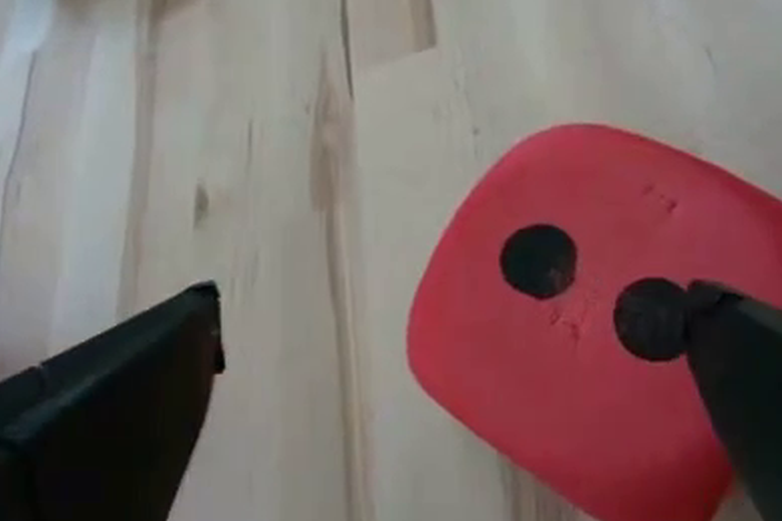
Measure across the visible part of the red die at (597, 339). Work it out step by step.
Actual span ≈ 7.5 cm
Endpoints: (526, 468), (697, 160)
Span in pixels = √((697 − 526)² + (468 − 160)²) = 352 px
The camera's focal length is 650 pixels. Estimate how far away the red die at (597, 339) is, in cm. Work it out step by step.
Distance from the camera = focal length × actual span / span in pixels = 650 × 7.5 / 352 = 13.8 cm
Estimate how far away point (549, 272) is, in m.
0.146
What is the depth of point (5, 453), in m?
0.056
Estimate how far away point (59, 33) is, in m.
0.427
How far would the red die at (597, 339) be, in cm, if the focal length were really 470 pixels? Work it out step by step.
Distance from the camera = focal length × actual span / span in pixels = 470 × 7.5 / 352 = 10.0 cm
